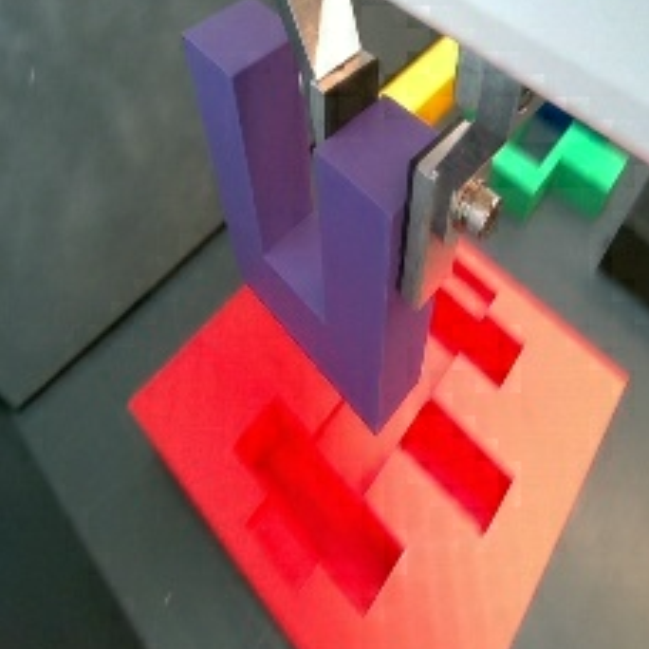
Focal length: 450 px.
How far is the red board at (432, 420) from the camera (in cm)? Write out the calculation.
True span ≈ 23.4 cm
Edge pixels: (259, 594), (545, 308)
Span in the image = √((545 - 259)² + (594 - 308)²) = 404 px
Distance from the camera = focal length × true span / span in the image = 450 × 23.4 / 404 = 26.1 cm
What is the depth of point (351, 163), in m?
0.13
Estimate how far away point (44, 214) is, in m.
0.32
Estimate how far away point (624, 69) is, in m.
0.06
